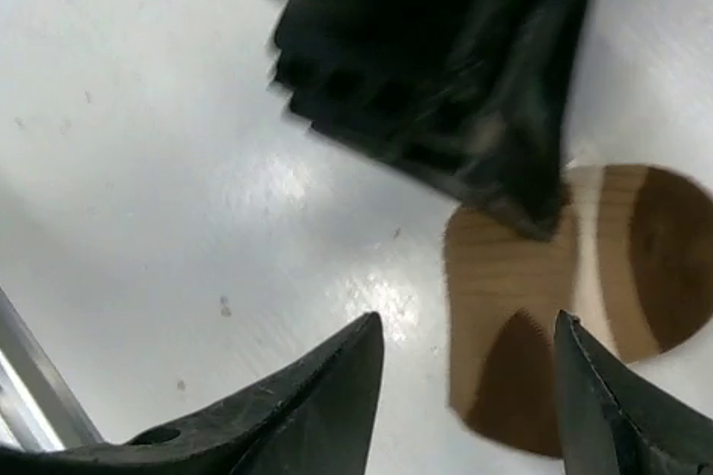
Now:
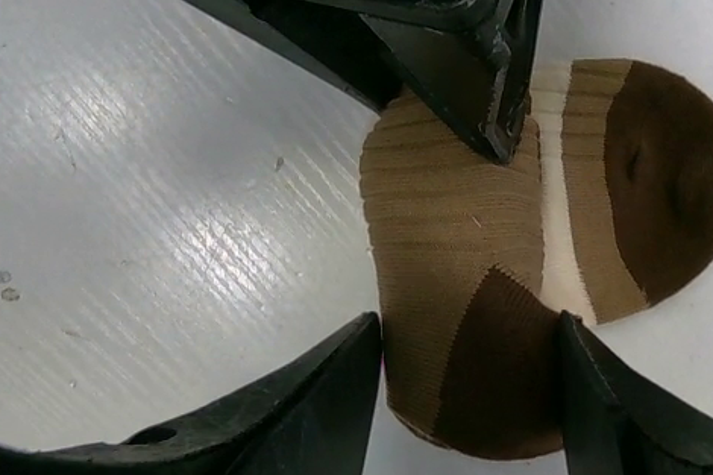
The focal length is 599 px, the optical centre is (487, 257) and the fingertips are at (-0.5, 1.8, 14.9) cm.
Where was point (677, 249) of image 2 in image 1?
[686, 308]
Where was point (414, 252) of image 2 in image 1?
[474, 298]
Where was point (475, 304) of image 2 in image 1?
[507, 333]
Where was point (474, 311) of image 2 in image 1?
[507, 339]
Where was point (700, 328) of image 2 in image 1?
[712, 377]
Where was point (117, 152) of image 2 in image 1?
[297, 224]
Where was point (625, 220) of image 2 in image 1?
[644, 285]
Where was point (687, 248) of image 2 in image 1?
[695, 307]
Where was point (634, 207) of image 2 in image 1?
[651, 274]
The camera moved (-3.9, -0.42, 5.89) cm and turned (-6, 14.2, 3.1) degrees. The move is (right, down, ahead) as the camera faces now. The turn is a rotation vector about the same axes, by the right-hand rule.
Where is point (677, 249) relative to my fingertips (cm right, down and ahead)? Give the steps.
In image 1: (686, 308)
Lens distortion: small
With the camera's turn undone = (686, 308) rotated by (6, -14.2, -3.1) degrees = (531, 238)
Shift in x = 531 - 677 = -146 px
Pixels from centre = 531 - 487 = 44 px
Depth = (focal length * move right - pixels from centre * move ahead) / shift = (599 * (-3.9) - 44 * 5.89) / (-146) = (-2336.1 - 259.16) / (-146) = -2595.26 / (-146) = 17.8 cm
Right of the camera = (x - centre x) * depth / focal length = (677 - 487) * 17.8 / 599 = 5.6 cm
Down from the camera = (y - centre y) * depth / focal length = (249 - 257) * 17.8 / 599 = -0.2 cm
From the fingertips = (right, down, depth) - fingertips = (5.6, -0.2, 17.8) - (-0.5, 1.8, 14.9) = (6.1, -2.0, 2.9) cm
Would closing now pinch that exact spot? no
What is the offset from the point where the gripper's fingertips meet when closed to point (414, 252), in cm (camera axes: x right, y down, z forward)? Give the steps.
In image 1: (474, 298)
Lens distortion: small
With the camera's turn undone = (474, 298) rotated by (6, -14.2, -3.1) degrees = (322, 240)
Shift in x = 322 - 414 = -92 px
Pixels from centre = 322 - 487 = -165 px
Depth = (focal length * move right - pixels from centre * move ahead) / shift = (599 * (-3.9) - (-165) * 5.89) / (-92) = (-2336.1 - (-971.85)) / (-92) = -1364.25 / (-92) = 14.8 cm
Right of the camera = (x - centre x) * depth / focal length = (414 - 487) * 14.8 / 599 = -1.8 cm
Down from the camera = (y - centre y) * depth / focal length = (252 - 257) * 14.8 / 599 = -0.1 cm
From the fingertips = (right, down, depth) - fingertips = (-1.8, -0.1, 14.8) - (-0.5, 1.8, 14.9) = (-1.3, -1.9, -0.1) cm
Would closing now pinch that exact spot? maybe
